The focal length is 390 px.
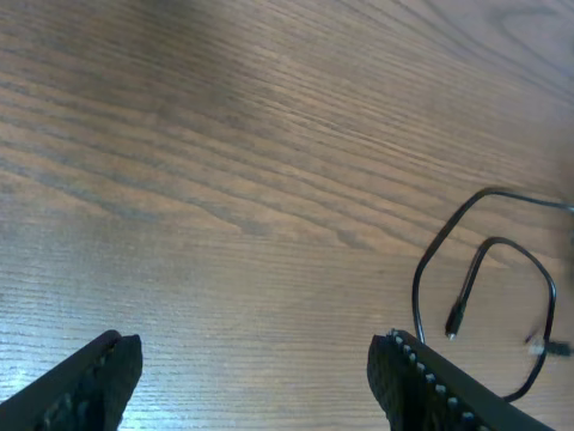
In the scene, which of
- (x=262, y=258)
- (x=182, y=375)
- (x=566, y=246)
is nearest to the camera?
(x=182, y=375)

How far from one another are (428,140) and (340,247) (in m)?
0.133

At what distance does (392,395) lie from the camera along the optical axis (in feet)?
0.297

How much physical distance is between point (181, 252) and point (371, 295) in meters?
0.162

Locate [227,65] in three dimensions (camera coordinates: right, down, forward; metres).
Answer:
(-0.042, -0.106, 0.271)

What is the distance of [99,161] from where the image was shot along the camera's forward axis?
0.231 metres

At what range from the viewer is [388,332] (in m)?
0.333

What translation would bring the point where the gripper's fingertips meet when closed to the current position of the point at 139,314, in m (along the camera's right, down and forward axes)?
(-0.086, 0.029, 0.146)

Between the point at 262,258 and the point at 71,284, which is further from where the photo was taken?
the point at 262,258

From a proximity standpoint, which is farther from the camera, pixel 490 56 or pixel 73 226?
pixel 490 56

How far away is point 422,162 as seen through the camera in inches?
13.94

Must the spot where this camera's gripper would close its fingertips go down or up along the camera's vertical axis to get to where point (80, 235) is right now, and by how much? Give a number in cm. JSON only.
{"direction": "up", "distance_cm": 2.2}

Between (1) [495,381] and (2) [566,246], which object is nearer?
(1) [495,381]

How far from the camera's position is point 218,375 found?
0.264 meters

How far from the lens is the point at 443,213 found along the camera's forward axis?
36.5 centimetres

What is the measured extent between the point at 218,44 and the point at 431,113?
0.201 meters

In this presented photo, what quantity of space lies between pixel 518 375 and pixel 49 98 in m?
0.481

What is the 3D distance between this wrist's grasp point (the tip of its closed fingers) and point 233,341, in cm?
18.6

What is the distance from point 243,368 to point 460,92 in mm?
314

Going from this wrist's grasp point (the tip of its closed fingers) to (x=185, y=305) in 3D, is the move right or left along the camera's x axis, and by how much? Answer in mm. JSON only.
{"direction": "left", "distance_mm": 59}

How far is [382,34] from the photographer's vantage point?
335 mm

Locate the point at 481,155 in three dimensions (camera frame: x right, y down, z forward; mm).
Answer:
(187, -58, 389)

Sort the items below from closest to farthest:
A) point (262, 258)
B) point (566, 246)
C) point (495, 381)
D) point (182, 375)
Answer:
point (182, 375) < point (262, 258) < point (495, 381) < point (566, 246)

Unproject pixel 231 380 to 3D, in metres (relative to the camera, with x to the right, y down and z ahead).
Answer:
(-0.039, 0.115, 0.269)

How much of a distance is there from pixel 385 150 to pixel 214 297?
0.187 m

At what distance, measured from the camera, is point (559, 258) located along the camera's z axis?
1.456 feet

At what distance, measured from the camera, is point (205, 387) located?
0.853 ft
